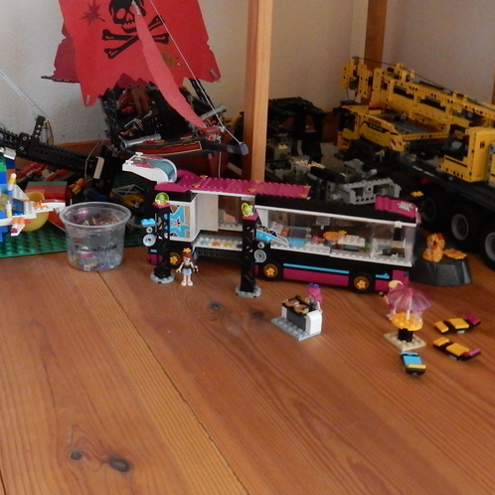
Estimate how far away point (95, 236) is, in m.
0.959
